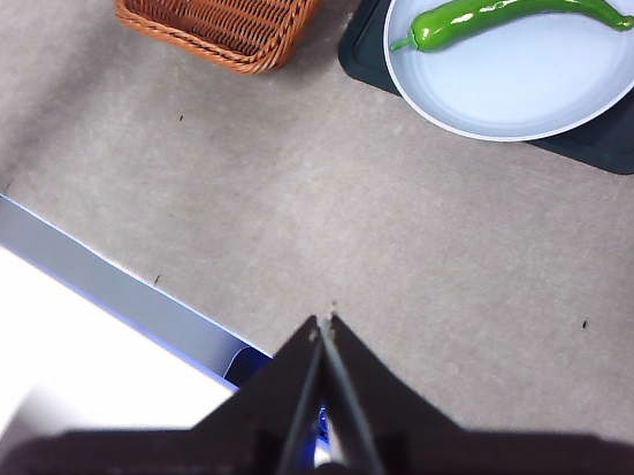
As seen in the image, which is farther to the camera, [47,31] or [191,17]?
[47,31]

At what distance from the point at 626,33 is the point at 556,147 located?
9.7 cm

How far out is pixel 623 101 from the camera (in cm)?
37.5

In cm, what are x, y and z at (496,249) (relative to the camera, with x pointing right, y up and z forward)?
(13.3, -0.9, 38.4)

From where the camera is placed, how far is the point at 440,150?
41.6 centimetres

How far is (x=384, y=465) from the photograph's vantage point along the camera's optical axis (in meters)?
0.069

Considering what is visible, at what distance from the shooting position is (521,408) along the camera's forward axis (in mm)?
355

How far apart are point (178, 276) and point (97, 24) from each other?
0.313 meters

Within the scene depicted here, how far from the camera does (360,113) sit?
445 millimetres

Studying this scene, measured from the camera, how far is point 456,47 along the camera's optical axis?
1.381 feet

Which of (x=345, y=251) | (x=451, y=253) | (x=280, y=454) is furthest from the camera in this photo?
(x=345, y=251)

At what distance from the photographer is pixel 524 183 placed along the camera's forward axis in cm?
38.8

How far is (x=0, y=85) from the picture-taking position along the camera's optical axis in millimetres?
600

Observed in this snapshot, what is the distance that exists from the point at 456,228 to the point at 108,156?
1.143ft

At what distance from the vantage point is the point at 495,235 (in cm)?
38.6

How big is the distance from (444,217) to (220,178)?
206mm

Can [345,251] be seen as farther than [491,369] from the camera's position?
Yes

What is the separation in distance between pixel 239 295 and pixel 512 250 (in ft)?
0.728

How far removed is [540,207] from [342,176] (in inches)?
6.15

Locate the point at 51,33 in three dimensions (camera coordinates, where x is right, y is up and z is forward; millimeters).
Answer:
(-302, 232, 593)

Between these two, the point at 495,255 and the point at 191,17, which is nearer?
the point at 495,255

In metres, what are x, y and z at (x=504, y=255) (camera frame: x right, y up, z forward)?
(0.138, -0.014, 0.381)

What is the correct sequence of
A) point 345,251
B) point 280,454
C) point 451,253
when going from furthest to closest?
point 345,251, point 451,253, point 280,454
